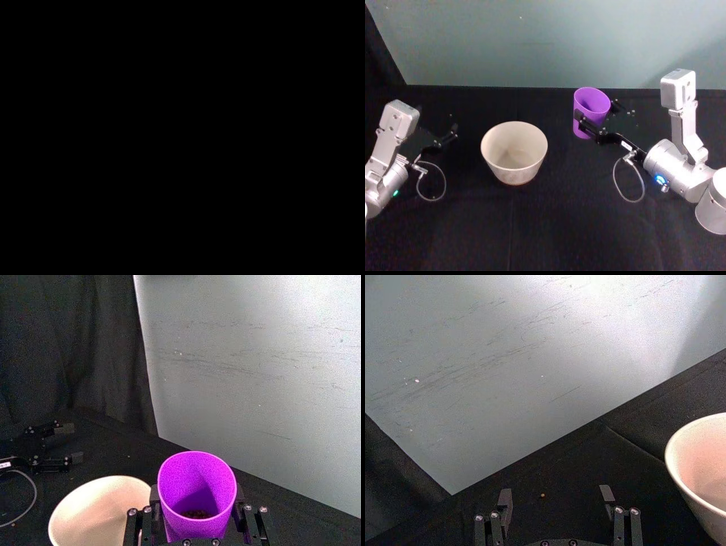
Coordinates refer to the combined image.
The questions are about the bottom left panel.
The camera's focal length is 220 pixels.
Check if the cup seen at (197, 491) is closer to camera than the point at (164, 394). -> Yes.
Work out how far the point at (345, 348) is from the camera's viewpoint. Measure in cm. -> 53.6
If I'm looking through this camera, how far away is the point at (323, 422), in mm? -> 619
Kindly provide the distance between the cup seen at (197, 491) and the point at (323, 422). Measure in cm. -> 59.5
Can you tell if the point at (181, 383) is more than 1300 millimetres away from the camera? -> No.
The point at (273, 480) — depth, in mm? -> 777
